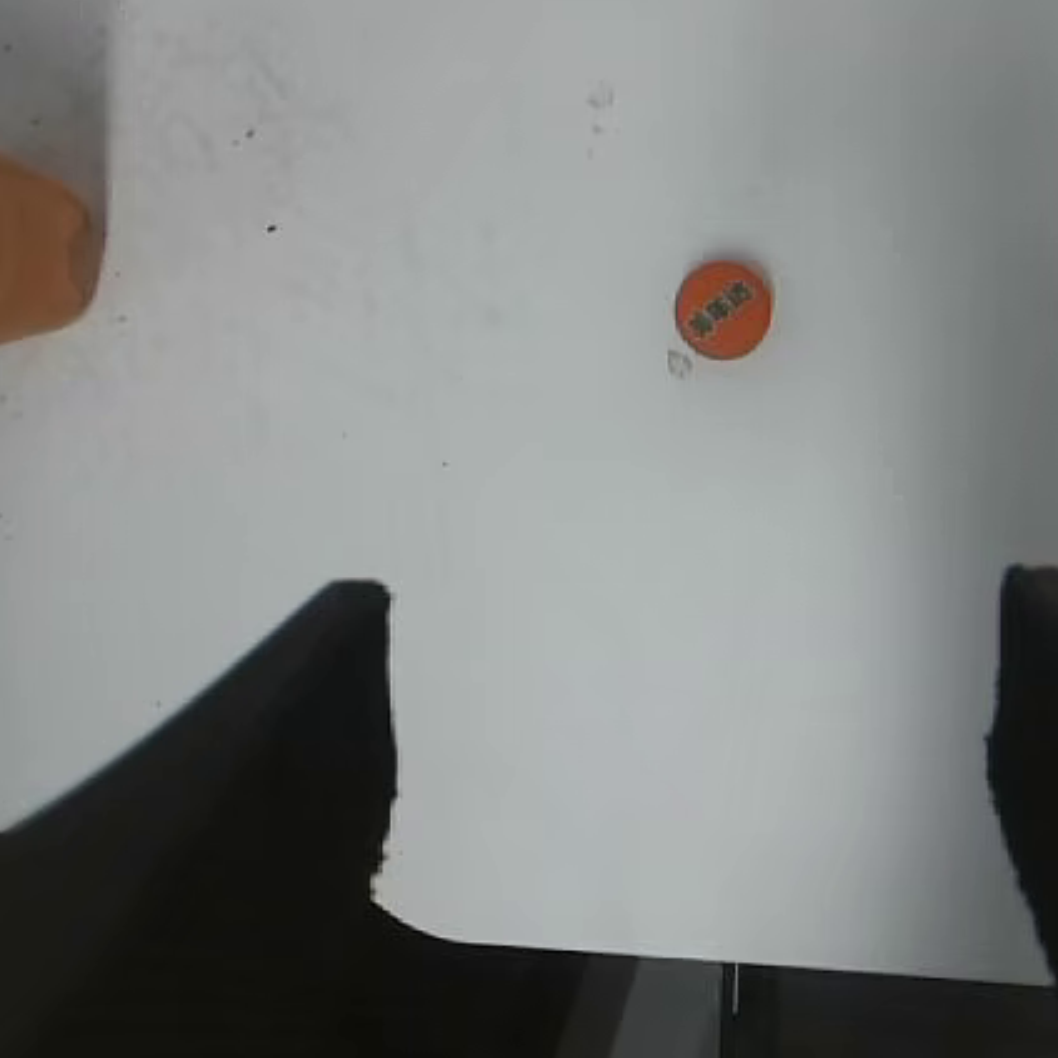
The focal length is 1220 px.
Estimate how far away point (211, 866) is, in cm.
7.9
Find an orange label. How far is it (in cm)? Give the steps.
Position in the image: (721, 303)
Endpoints: (724, 261), (724, 358)
Apparent span = 358 - 261 = 97 px
Real span ≈ 2.9 cm
Distance = focal length · real span / apparent span = 1220 · 2.9 / 97 = 36.5 cm
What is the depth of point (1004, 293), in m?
0.366
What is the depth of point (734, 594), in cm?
37.8
